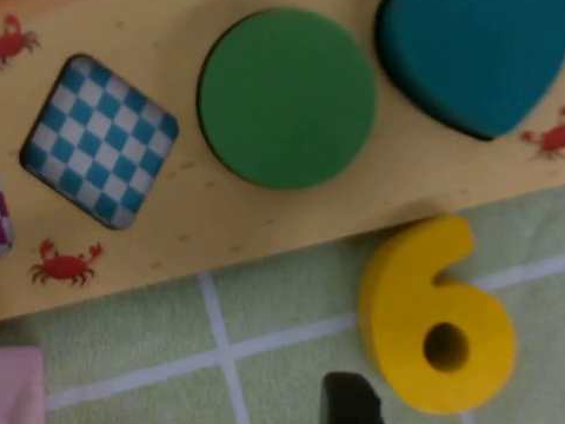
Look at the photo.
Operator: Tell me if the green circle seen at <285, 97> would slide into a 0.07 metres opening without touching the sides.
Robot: yes
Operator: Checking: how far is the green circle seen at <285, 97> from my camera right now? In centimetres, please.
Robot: From where the picture was taken, the green circle seen at <285, 97> is about 14.0 centimetres away.
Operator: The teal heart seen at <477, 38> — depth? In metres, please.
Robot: The teal heart seen at <477, 38> appears at a camera distance of 0.144 metres.
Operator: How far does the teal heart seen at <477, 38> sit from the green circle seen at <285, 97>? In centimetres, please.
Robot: The direct distance between the green circle seen at <285, 97> and the teal heart seen at <477, 38> works out to 4.1 centimetres.
